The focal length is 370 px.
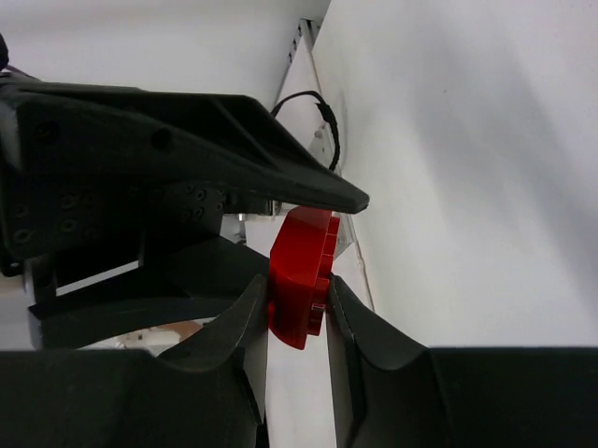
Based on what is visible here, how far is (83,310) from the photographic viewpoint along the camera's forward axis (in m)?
0.14

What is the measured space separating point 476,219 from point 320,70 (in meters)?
0.40

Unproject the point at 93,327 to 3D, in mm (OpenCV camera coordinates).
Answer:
(-86, 40, 148)

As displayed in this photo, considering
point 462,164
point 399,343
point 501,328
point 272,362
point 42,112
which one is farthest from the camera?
point 272,362

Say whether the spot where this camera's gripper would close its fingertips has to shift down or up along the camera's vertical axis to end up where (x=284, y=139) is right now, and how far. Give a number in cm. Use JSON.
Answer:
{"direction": "up", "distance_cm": 6.3}

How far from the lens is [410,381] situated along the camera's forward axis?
0.04 meters

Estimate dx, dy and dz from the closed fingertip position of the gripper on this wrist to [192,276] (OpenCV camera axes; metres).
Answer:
(-0.050, 0.001, 0.022)

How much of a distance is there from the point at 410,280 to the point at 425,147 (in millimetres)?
131

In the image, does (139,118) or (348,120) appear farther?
(348,120)

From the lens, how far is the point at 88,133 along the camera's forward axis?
0.11 m

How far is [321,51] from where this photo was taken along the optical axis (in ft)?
1.90

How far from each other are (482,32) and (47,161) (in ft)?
1.01

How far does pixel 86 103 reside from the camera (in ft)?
0.38

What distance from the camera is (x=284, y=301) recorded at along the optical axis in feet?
0.43

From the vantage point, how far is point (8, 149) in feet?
0.36

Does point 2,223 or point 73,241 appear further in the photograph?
point 73,241

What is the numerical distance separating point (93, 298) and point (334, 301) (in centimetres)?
10.0

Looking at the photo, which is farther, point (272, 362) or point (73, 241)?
point (272, 362)

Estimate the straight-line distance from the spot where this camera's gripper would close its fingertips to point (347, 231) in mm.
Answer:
342

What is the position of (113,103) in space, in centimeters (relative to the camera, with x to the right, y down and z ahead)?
(-6.7, -4.4, 12.7)

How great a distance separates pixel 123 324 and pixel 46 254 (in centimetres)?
4.1

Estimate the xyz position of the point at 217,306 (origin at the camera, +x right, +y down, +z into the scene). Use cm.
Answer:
(-3.9, 3.5, 16.3)

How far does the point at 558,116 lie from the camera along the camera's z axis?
0.23 meters

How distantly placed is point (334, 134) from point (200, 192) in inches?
13.48

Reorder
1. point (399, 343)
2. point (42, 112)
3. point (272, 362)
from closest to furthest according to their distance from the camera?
point (399, 343)
point (42, 112)
point (272, 362)

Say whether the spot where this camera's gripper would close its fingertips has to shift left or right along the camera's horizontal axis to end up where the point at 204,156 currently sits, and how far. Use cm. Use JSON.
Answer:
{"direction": "left", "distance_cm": 3.4}

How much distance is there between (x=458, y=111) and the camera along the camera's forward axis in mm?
307
